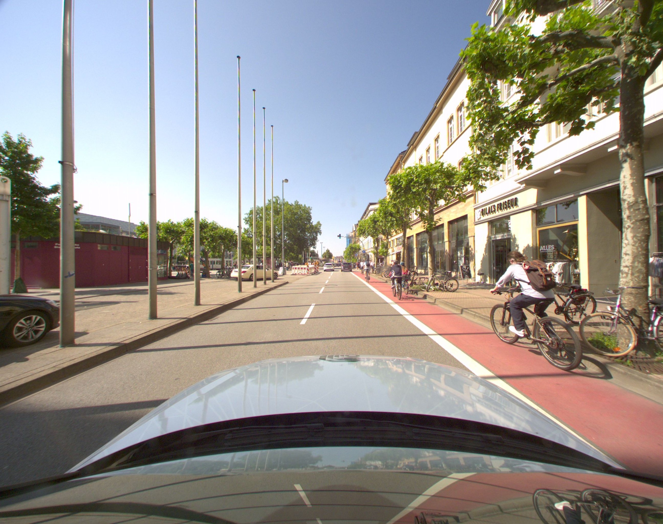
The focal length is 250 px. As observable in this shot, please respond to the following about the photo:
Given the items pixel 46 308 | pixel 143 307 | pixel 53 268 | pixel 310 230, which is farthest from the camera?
pixel 310 230

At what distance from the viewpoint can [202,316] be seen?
7.15 metres

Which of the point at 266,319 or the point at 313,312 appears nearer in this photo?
the point at 266,319

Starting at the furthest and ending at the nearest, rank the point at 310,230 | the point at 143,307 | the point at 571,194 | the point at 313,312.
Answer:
the point at 310,230, the point at 571,194, the point at 143,307, the point at 313,312

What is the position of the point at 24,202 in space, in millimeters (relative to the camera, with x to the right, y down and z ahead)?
(-14085, -2593, 11199)

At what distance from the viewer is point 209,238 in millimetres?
23443

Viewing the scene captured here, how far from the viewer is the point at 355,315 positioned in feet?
22.9

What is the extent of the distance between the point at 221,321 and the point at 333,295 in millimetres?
5285

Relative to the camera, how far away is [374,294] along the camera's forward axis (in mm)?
11693

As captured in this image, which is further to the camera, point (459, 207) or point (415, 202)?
point (459, 207)

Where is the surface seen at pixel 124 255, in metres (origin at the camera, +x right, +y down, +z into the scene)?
(-14.92, -0.34, 17.49)

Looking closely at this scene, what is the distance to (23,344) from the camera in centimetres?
450

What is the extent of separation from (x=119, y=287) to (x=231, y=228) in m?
16.2

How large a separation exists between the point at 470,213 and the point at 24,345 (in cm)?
2017

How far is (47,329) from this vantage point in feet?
15.9

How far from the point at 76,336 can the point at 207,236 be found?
68.1ft

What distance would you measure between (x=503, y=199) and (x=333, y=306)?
11.9 meters

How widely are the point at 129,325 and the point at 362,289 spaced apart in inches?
399

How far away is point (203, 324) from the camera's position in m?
6.51

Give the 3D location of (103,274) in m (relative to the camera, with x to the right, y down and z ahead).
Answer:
(-14.81, 0.89, 15.77)

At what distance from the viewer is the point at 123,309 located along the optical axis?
7.89 metres

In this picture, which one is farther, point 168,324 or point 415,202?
point 415,202

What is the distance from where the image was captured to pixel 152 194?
644cm
